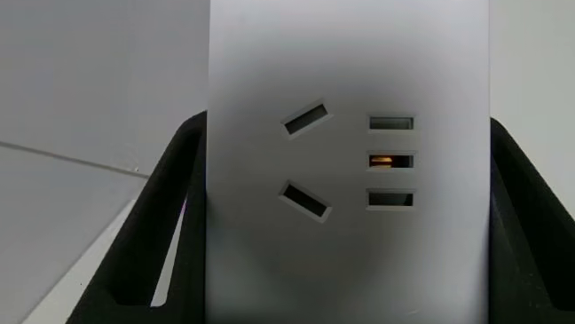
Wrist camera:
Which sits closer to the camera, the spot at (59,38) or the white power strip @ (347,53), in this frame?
the white power strip @ (347,53)
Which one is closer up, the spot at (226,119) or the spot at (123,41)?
the spot at (226,119)
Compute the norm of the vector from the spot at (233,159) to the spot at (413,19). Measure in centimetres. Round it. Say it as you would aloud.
four centimetres
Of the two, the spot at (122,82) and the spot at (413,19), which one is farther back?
the spot at (122,82)
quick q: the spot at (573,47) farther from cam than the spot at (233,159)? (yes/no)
yes
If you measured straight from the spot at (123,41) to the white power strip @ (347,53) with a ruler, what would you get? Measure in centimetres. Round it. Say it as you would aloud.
twenty-seven centimetres
